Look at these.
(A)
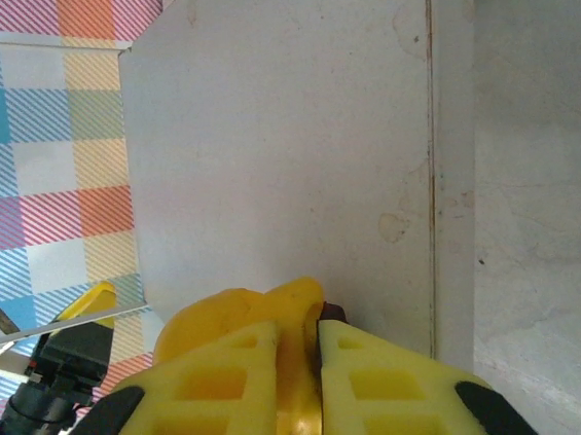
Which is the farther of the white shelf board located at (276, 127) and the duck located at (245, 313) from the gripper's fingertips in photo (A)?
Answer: white shelf board
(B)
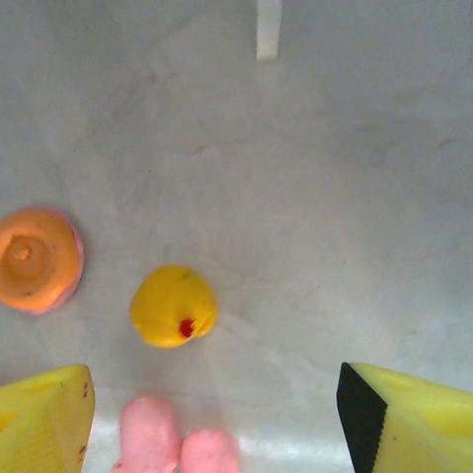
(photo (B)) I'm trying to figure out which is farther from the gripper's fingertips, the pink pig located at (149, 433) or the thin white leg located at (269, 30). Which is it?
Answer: thin white leg
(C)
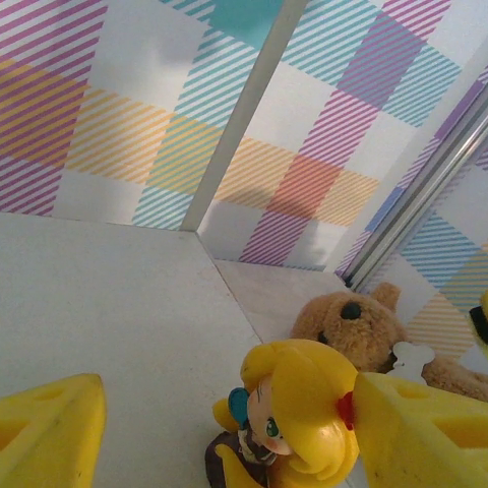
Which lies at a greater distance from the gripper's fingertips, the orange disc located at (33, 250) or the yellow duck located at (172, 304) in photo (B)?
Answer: orange disc
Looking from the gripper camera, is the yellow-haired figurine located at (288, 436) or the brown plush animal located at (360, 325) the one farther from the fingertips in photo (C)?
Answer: brown plush animal
